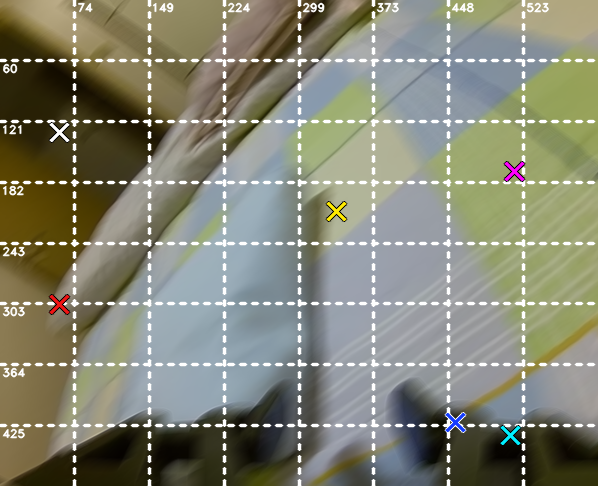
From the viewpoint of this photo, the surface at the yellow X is 13.1 inches away.
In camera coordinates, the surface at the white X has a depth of 113.4 inches.
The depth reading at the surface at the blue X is 3.2 inches.
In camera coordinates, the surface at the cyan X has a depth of 2.8 inches.
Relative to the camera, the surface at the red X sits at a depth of 41.7 inches.
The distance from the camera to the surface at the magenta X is 7.7 inches.
